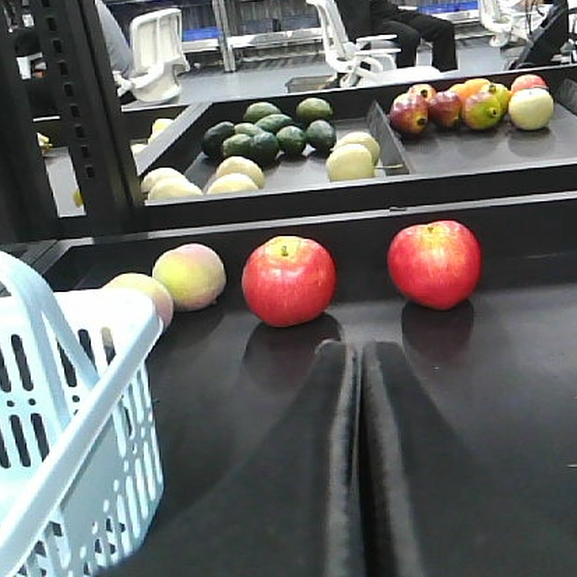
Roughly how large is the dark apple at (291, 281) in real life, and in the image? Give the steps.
Physical size ≈ 9.6 cm
Edge pixels: (242, 281), (336, 281)
Size in the image = 336 − 242 = 94 px
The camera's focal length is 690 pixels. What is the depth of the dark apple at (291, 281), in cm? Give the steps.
Depth = focal length × physical size ÷ size in the image = 690 × 9.6 ÷ 94 = 70.5 cm
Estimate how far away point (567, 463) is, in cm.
48.9
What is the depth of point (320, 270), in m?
0.701
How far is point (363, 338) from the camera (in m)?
0.685
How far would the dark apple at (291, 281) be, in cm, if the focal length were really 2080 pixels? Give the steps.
Depth = focal length × physical size ÷ size in the image = 2080 × 9.6 ÷ 94 = 212.4 cm
